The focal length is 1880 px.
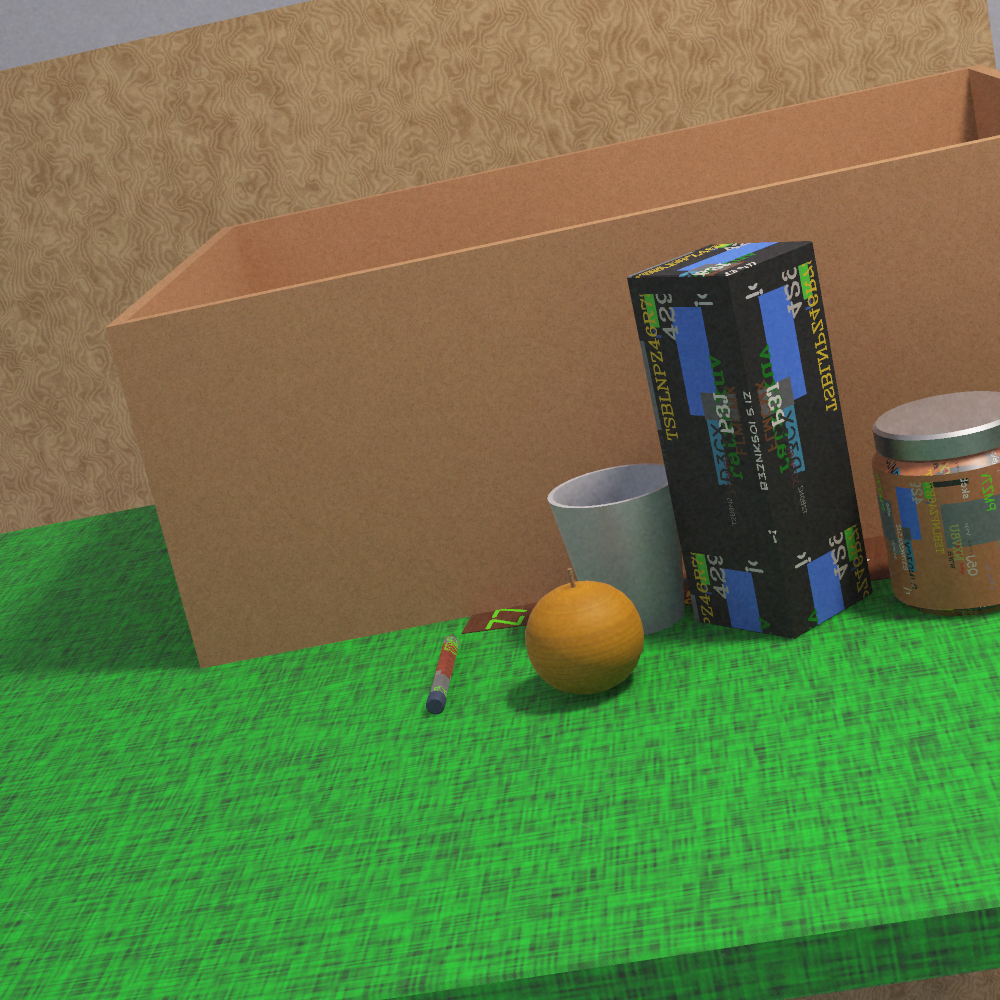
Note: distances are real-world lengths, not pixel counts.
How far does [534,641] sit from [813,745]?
169 millimetres

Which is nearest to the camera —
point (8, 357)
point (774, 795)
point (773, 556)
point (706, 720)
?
point (774, 795)

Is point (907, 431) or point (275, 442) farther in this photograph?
point (275, 442)

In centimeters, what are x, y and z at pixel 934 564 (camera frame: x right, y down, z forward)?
(22.6, 3.4, 97.9)

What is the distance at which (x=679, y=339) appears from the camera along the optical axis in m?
0.993

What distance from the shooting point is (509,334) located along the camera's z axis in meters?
1.104

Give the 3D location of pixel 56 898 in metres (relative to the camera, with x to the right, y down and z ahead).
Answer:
(-0.211, 0.190, 0.898)

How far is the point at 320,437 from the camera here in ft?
3.694

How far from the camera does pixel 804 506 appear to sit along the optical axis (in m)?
1.001

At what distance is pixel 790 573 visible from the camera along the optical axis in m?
0.998

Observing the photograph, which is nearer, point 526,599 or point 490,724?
point 490,724

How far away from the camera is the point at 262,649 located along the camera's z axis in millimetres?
1166

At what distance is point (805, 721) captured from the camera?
905 millimetres

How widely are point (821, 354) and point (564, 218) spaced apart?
50.8 cm

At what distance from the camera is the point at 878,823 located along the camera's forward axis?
0.793 m

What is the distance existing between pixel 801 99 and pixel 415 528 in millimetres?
730

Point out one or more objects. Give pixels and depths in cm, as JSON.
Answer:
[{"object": "cup", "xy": [625, 537], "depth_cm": 103.5}, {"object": "pencil", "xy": [442, 675], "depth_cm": 104.2}]

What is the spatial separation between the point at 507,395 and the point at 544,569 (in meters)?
0.111
